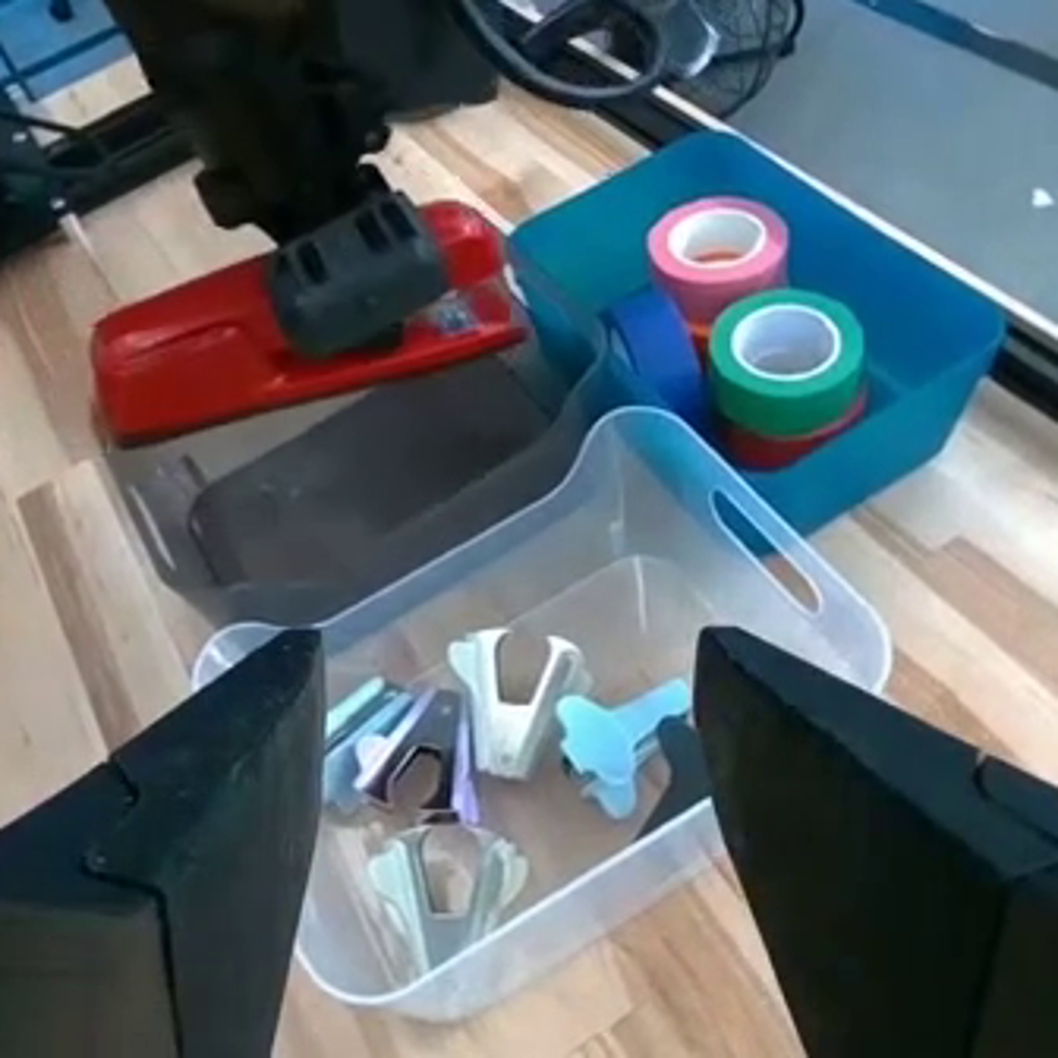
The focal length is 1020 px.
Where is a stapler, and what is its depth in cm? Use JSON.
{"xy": [190, 357], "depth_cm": 38.2}
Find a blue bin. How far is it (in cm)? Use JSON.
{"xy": [914, 319], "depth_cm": 41.4}
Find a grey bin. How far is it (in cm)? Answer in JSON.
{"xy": [347, 508], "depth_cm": 48.2}
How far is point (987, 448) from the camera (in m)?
0.42
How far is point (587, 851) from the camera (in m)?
0.36
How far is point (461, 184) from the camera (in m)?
0.61
